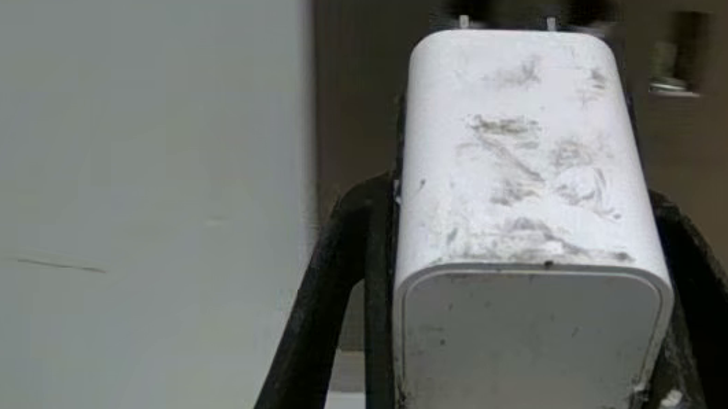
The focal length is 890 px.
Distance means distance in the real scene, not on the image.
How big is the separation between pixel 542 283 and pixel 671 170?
76mm

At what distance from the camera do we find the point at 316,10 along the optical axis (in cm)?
15.1

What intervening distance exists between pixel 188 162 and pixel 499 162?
0.091 metres

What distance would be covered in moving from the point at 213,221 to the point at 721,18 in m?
0.103

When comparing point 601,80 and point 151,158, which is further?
point 151,158

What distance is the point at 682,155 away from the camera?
15.4 cm

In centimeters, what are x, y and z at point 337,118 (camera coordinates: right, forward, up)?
(-0.4, 15.8, 1.5)

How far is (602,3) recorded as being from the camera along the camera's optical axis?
14.4 cm

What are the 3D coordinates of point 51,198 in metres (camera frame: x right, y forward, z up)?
(-0.063, 0.185, 0.001)

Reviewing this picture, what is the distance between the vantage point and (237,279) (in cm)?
18.7

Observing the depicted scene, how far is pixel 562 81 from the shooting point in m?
0.112

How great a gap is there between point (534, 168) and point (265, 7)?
79mm

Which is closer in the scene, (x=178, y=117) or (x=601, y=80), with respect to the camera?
(x=601, y=80)

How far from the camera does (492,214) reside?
9.4 cm

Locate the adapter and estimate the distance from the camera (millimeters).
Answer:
[520, 288], 91 millimeters

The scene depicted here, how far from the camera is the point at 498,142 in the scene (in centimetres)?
10.4

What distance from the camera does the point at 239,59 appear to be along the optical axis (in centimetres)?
16.7
